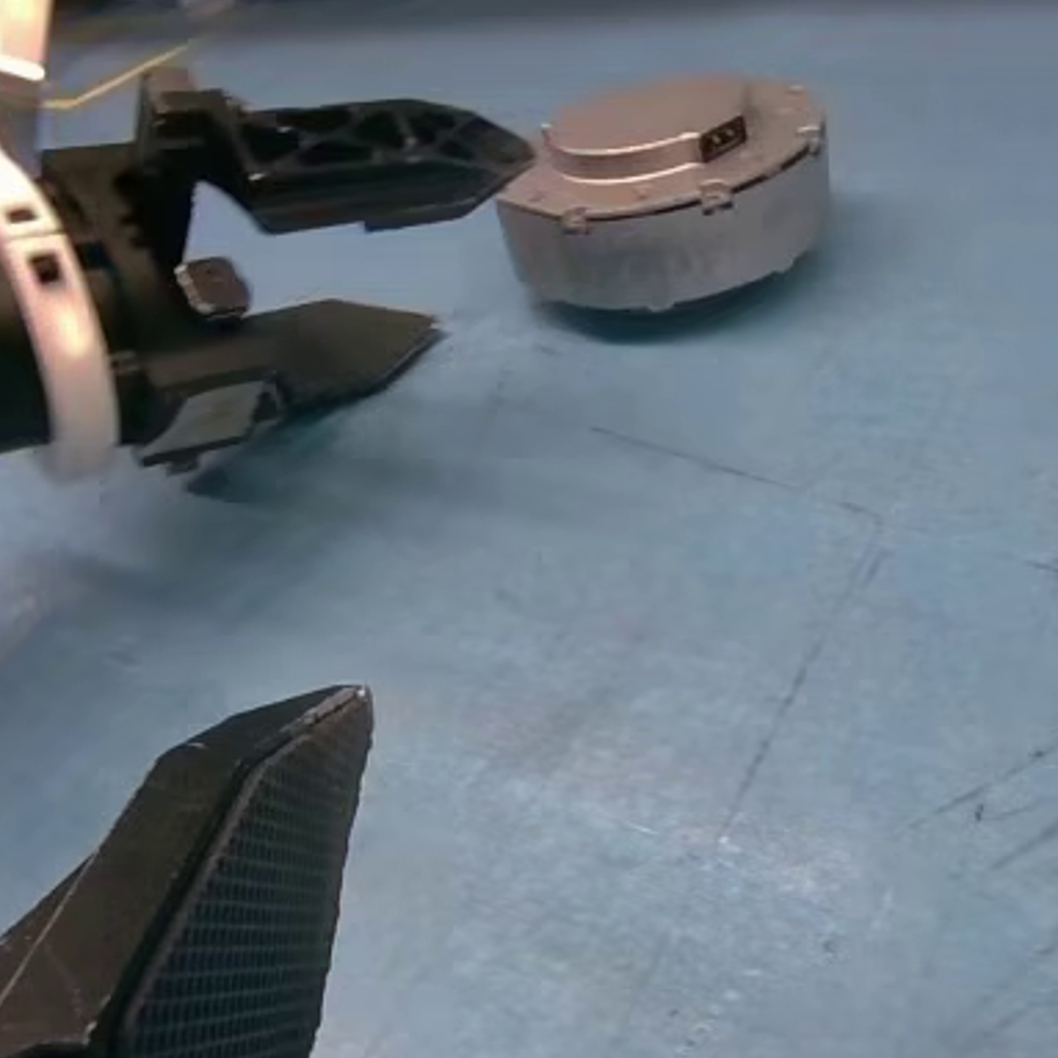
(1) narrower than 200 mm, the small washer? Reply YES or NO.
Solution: YES
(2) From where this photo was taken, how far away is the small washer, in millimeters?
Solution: 290
